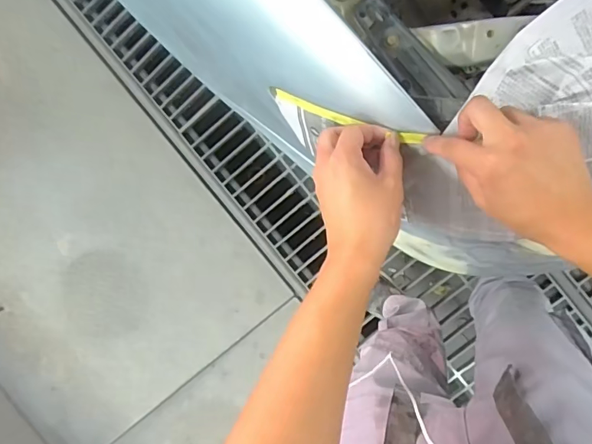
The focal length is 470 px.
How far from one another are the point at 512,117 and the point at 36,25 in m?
1.40

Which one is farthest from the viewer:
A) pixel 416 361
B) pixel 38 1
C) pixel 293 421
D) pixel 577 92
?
pixel 38 1

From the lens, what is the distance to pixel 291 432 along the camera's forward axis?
0.32 metres

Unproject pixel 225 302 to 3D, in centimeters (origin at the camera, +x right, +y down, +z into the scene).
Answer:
(-19.6, 22.7, 133.0)

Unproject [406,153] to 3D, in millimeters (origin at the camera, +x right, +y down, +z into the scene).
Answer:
(108, -67, 445)

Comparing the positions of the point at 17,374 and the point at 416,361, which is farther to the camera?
the point at 17,374

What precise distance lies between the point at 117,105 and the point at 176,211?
340 millimetres

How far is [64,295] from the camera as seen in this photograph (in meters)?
1.36

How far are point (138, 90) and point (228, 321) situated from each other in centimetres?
68.8

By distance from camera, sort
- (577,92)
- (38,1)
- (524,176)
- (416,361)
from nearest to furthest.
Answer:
(524,176), (577,92), (416,361), (38,1)

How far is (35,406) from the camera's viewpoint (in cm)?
136.5

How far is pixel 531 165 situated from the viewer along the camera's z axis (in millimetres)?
353

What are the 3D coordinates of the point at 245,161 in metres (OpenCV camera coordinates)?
(-0.137, -0.168, 1.305)

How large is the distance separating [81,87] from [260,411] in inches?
50.72

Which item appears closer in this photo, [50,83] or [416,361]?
[416,361]

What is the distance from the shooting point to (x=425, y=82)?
17.41 inches

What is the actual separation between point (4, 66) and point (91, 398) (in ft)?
3.23

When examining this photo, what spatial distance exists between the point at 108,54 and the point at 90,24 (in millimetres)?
97

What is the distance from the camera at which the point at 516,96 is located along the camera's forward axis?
425 mm

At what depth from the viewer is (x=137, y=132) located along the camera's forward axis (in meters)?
1.34

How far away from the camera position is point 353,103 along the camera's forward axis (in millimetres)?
449

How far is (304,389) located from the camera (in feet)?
1.07

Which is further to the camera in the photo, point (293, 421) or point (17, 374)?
point (17, 374)
